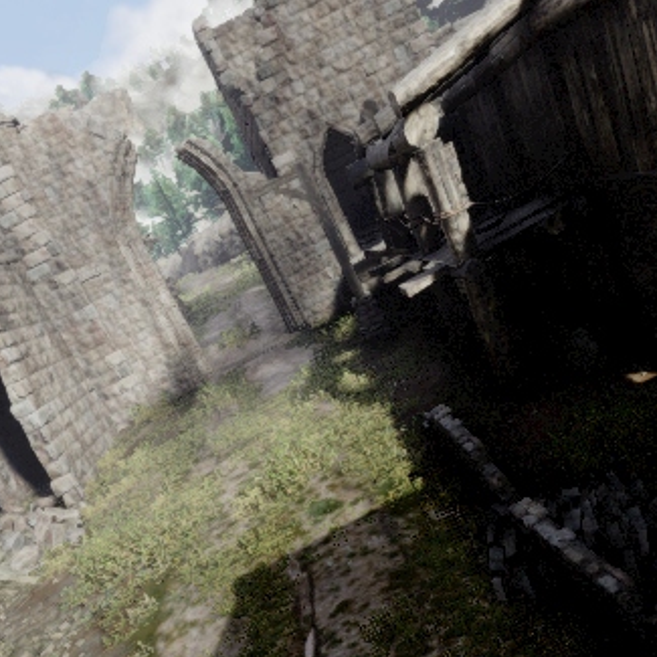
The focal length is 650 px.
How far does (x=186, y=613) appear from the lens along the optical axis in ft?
28.3

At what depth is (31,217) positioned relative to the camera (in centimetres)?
1980

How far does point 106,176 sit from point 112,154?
71cm

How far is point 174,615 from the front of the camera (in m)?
8.75

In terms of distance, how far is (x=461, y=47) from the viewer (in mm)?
9575

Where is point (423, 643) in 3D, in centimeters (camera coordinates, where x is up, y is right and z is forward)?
(-313, 94, 610)

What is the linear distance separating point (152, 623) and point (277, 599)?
229 cm

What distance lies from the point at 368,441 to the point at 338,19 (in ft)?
49.1

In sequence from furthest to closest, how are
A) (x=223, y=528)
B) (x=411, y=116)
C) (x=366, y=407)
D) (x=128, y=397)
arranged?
(x=128, y=397) > (x=366, y=407) > (x=223, y=528) > (x=411, y=116)

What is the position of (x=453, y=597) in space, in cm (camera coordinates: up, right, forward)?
(-285, 132, 656)

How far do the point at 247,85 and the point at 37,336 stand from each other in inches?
524

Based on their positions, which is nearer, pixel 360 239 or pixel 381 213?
pixel 381 213

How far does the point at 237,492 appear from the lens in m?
11.8

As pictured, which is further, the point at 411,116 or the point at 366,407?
the point at 366,407

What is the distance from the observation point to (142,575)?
33.8ft

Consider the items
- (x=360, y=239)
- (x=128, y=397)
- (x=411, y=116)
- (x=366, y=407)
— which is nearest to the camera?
(x=411, y=116)

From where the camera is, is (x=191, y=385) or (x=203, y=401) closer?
(x=203, y=401)

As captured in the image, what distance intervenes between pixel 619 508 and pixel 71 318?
17.6m

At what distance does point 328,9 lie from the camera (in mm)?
20832

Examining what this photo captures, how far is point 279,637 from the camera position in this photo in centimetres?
725

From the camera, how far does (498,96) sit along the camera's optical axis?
39.4 feet

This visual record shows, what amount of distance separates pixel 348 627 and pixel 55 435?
1158 centimetres

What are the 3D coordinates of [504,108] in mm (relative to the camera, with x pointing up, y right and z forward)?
(3806, 3083, 12030)
